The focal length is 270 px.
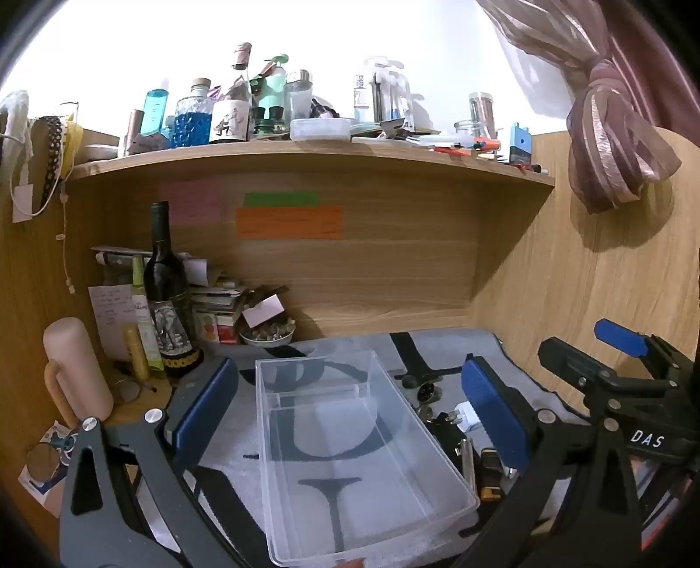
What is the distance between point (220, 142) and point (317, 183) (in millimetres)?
230

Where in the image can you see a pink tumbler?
(77, 372)

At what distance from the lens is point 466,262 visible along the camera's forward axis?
1.893ft

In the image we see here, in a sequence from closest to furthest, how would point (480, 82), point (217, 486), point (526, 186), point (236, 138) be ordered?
1. point (217, 486)
2. point (236, 138)
3. point (526, 186)
4. point (480, 82)

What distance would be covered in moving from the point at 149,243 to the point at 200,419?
0.533 metres

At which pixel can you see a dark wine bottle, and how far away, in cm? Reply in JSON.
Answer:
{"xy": [169, 297], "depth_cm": 30.6}

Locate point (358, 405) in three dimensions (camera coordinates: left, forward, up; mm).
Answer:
(-14, 354, -175)

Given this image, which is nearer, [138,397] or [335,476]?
[335,476]

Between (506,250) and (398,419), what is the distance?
1.281ft

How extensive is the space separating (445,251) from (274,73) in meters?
0.495

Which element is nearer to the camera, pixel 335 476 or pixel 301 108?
pixel 335 476

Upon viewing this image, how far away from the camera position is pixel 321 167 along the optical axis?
1.317ft

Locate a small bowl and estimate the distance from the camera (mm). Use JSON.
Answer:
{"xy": [267, 334], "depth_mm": 447}

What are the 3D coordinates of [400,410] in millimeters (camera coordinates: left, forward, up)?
(-58, 272, -144)

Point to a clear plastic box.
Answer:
[350, 446]

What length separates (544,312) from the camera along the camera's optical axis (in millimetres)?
370

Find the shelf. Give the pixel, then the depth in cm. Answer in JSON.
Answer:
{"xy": [306, 153], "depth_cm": 26.7}

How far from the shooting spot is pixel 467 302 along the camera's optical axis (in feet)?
1.997

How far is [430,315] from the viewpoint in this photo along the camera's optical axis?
60.2cm

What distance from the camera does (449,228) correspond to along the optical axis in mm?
547

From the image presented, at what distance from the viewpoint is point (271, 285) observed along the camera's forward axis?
520 millimetres

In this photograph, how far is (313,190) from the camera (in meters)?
0.480
